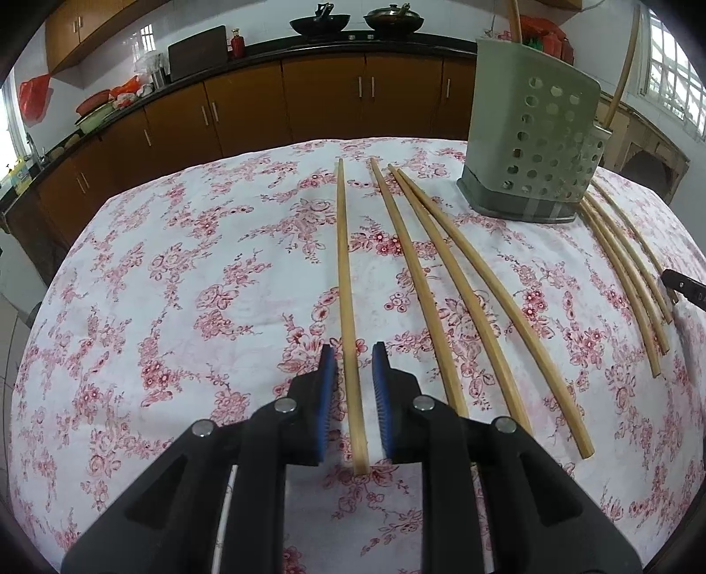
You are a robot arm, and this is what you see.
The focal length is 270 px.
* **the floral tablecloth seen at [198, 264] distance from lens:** 17.5 cm.
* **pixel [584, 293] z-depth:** 14.6 cm.
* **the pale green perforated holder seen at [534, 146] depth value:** 14.4 cm.
